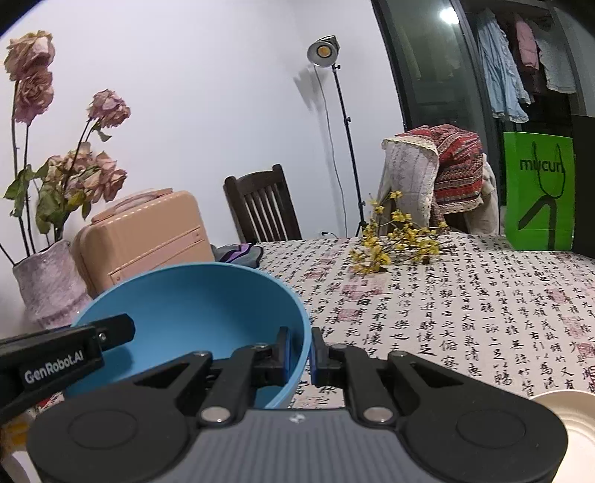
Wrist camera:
Between point [458, 302] and point [155, 194], how much farther out is the latter, in millimeters? Point [155, 194] is farther by 161 mm.
Estimate the camera's range to point [466, 310]. In millimeters, please. It's about 369 mm away.
What's nearer the camera in this picture, point [170, 106] or point [83, 206]? point [83, 206]
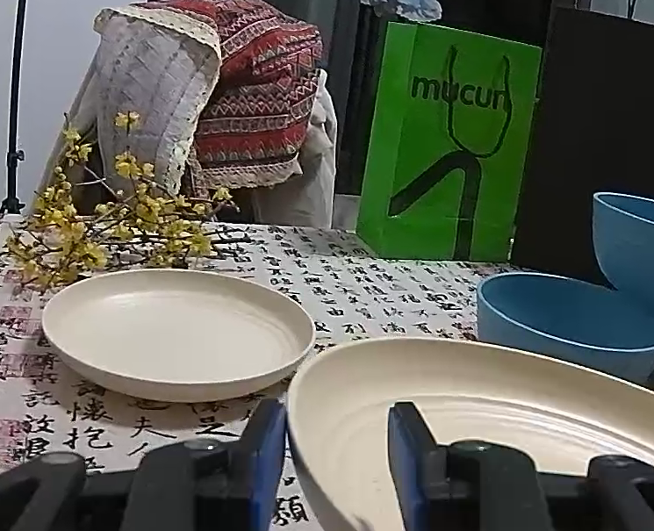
Estimate the camera's range to point [76, 513]. In millimeters, please. It's about 88 mm away.
What's nearer the camera in this picture, point [349, 17] or point [524, 224]? point [524, 224]
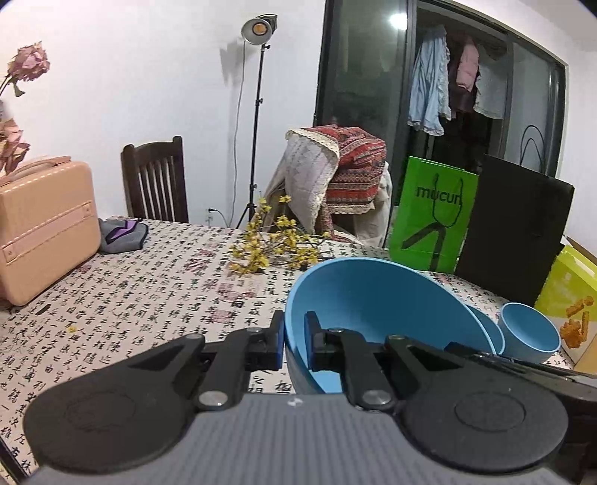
Estimate the camera's range to point [294, 108]. In millimeters, please. It's about 1735 mm away.
What's nearer the camera in this picture, point [397, 136] or point [105, 243]? point [105, 243]
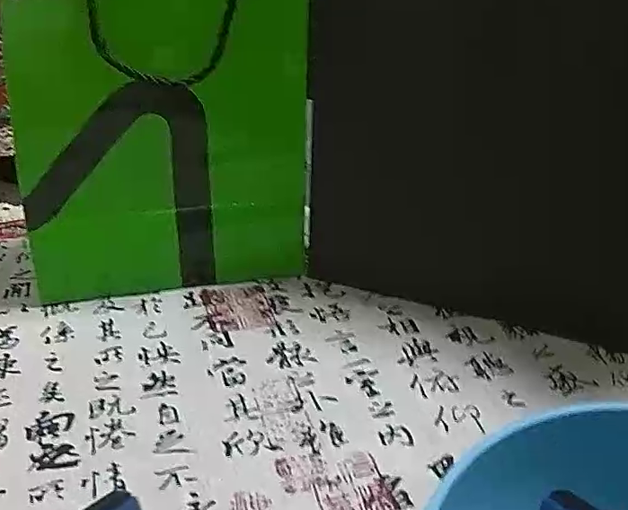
Estimate the camera's range to point [296, 22]. In millimeters, please. It's about 362 mm away.
What's nearer the camera in this picture, point [414, 494] or point [31, 48]? point [414, 494]
